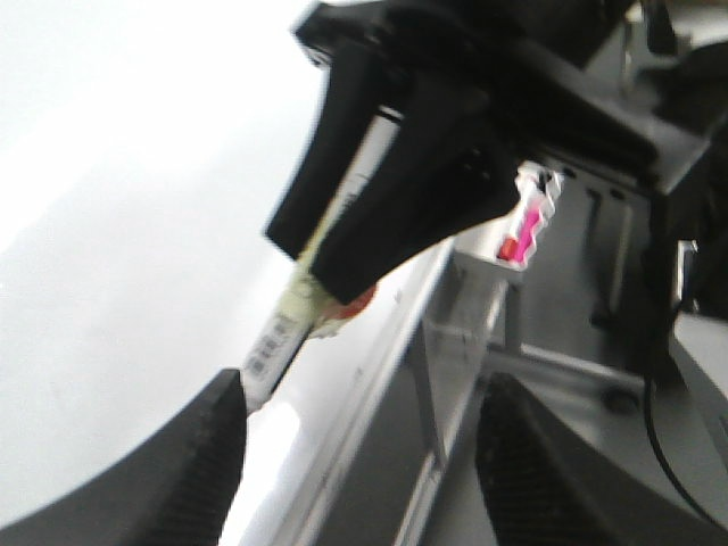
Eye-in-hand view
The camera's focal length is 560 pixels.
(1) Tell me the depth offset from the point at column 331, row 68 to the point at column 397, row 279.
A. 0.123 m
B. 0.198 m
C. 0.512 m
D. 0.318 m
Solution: B.
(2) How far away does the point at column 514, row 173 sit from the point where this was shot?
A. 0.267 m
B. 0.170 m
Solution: B.
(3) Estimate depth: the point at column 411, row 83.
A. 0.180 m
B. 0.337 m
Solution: A.
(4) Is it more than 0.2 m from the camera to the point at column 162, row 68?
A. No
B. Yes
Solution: B.
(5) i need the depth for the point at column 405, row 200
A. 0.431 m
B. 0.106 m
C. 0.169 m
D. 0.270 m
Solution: C.
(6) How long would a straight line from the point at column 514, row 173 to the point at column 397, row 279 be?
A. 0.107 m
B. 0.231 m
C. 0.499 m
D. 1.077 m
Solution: B.
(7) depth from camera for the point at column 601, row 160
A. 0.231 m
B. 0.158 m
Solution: B.
